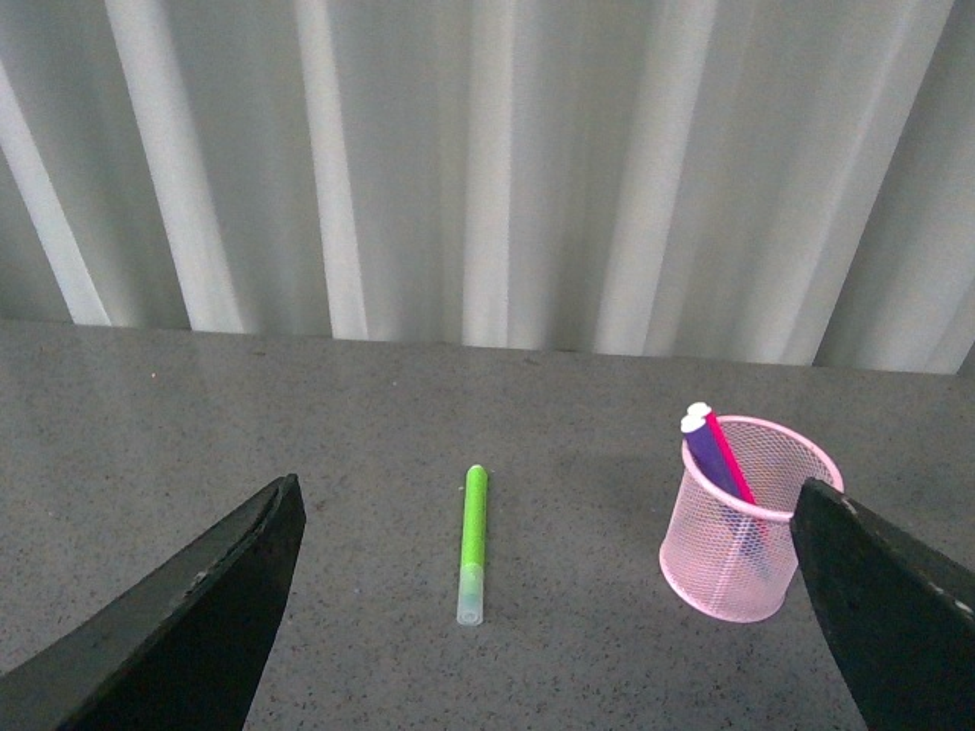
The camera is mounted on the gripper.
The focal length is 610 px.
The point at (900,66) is 29.3 cm above the table.
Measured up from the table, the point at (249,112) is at 22.8 cm.
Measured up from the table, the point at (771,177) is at 18.9 cm.
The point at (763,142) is 22.0 cm above the table.
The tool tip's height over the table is 24.9 cm.
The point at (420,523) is 0.0 cm above the table.
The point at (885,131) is 24.2 cm above the table.
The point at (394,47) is 28.8 cm above the table.
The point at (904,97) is 27.0 cm above the table.
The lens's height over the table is 31.9 cm.
